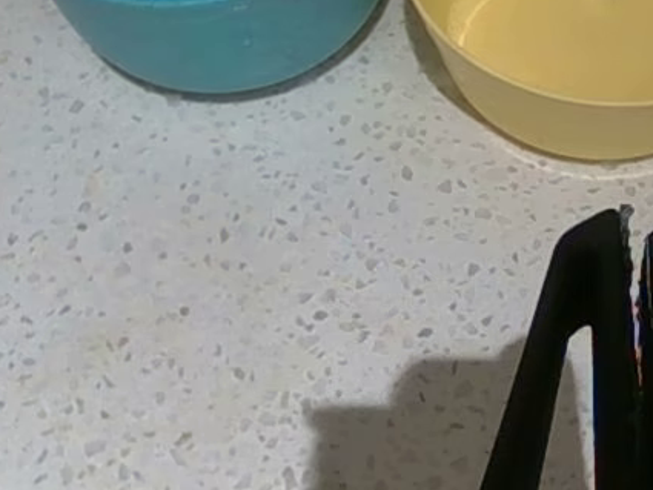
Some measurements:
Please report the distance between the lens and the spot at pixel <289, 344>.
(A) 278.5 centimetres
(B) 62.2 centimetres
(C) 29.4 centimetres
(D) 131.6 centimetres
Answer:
C
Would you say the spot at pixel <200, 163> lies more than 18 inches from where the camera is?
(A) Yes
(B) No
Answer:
B
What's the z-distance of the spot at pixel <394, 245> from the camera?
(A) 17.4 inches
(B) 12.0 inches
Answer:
B
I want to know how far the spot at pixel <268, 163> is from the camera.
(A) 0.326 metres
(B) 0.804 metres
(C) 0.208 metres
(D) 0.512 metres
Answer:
A
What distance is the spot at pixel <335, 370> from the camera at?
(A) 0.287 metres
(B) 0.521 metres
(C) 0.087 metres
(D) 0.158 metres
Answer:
A
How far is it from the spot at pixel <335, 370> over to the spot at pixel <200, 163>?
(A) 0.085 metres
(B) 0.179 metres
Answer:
A
